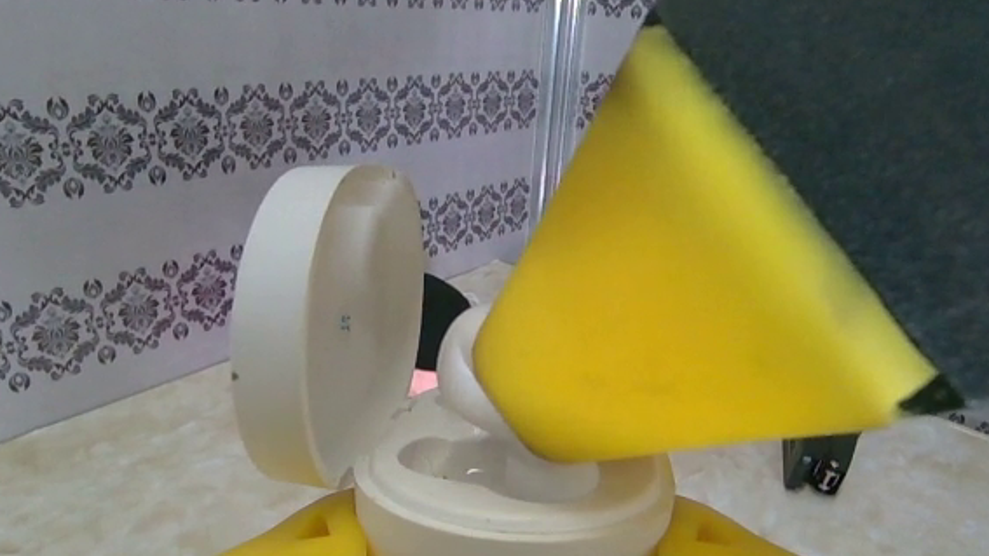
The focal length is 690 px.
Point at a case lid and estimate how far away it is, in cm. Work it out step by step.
Pixel: (327, 314)
Edges: (313, 484), (338, 168)
Span in pixels = √((338 - 313)² + (484 - 168)²) = 317 px
Real span ≈ 3.6 cm
Depth = focal length · real span / span in pixels = 690 · 3.6 / 317 = 7.8 cm
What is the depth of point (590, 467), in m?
0.078
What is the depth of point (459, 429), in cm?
8.2
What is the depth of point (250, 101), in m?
0.567
